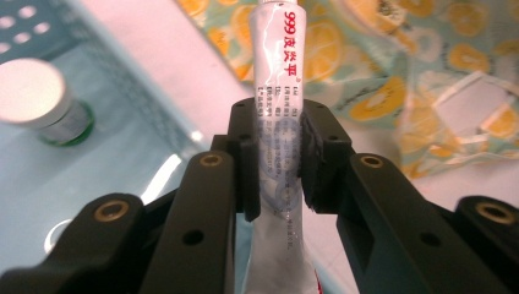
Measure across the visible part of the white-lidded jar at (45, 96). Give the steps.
Real size ≈ 3.7 cm
Edge pixels: (31, 127), (58, 70)
Size in pixels = √((58 − 31)² + (127 − 70)²) = 63 px
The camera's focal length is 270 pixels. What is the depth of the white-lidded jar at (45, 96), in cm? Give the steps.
Depth = focal length × real size / size in pixels = 270 × 3.7 / 63 = 15.9 cm
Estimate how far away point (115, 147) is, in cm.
20.6
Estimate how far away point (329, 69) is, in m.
0.202
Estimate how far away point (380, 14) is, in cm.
26.6
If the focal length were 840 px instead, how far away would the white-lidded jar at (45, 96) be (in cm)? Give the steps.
Depth = focal length × real size / size in pixels = 840 × 3.7 / 63 = 49.3 cm
